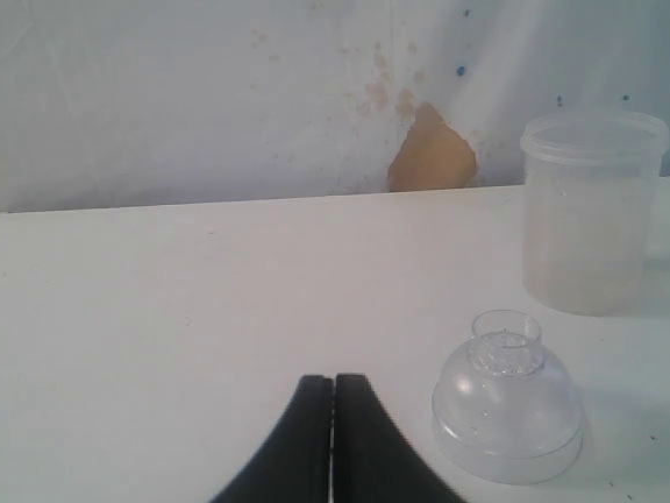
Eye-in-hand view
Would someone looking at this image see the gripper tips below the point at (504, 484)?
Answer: No.
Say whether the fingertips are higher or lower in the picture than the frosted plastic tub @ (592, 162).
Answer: Lower.
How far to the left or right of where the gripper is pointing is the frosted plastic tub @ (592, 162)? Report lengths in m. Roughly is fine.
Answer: Right 0.18 m.
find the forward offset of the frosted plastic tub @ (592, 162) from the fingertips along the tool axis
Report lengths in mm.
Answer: 294 mm.
